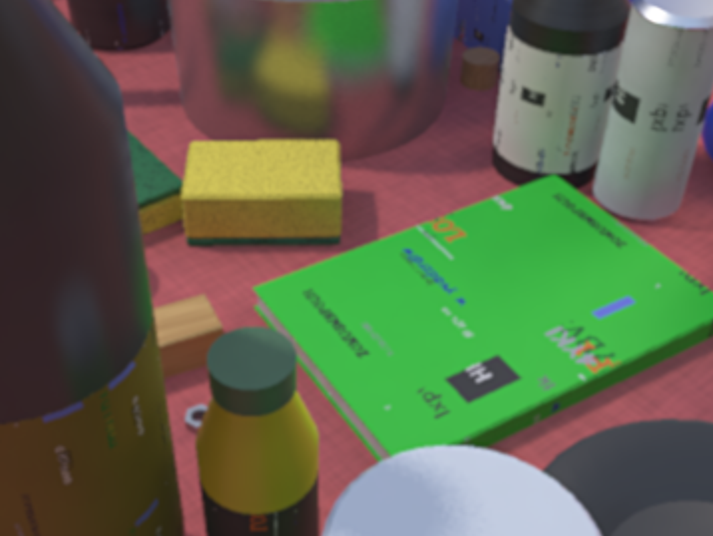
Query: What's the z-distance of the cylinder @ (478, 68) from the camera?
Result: 29.0 inches
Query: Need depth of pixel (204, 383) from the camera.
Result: 20.2 inches
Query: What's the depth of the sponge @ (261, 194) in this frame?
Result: 22.8 inches
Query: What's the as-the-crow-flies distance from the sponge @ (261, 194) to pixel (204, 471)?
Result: 10.0 inches
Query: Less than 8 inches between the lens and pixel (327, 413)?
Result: no
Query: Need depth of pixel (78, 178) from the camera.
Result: 10.1 inches
